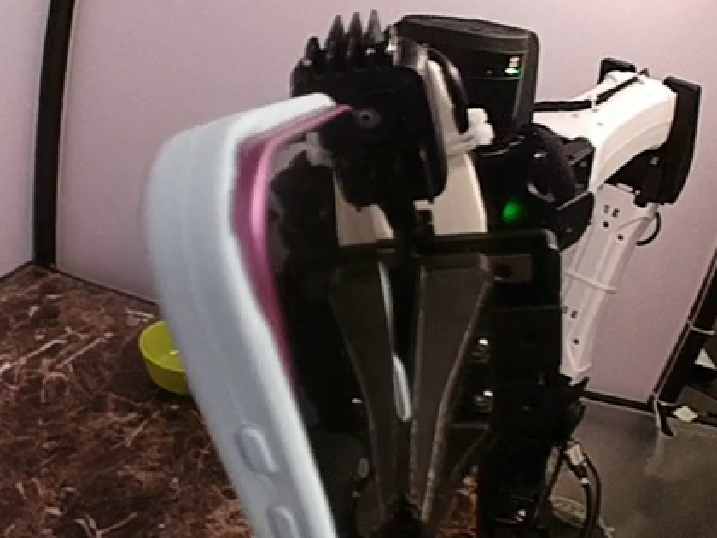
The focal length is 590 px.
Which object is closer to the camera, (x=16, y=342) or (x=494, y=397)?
(x=494, y=397)

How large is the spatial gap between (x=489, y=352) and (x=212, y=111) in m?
0.685

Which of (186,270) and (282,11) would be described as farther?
(282,11)

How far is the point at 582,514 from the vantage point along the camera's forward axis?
1.885 feet

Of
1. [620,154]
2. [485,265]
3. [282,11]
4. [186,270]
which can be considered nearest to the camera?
[186,270]

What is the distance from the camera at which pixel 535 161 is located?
27.1cm

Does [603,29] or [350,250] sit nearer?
[350,250]

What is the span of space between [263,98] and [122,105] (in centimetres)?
23.0

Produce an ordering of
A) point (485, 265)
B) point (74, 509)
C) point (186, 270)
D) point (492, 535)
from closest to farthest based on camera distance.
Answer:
point (186, 270), point (485, 265), point (74, 509), point (492, 535)

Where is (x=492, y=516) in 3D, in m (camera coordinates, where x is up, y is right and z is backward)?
(-0.255, 0.136, -0.556)

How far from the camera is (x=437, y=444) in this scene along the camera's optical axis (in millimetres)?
143

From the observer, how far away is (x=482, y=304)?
0.550 feet

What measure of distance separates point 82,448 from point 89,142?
19.86 inches

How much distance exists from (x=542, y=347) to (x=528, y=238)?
39 mm

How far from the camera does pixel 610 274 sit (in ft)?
1.665

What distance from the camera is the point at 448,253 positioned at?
19.6 cm

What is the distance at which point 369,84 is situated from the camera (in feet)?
0.458

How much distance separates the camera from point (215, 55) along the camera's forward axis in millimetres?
749

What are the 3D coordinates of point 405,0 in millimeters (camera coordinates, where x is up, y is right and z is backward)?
(334, 56, -678)

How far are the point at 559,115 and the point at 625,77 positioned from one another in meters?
0.134

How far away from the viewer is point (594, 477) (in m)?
0.591

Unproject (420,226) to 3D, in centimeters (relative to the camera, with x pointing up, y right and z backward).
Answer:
(1.4, 2.1, -19.4)

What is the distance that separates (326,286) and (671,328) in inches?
29.14
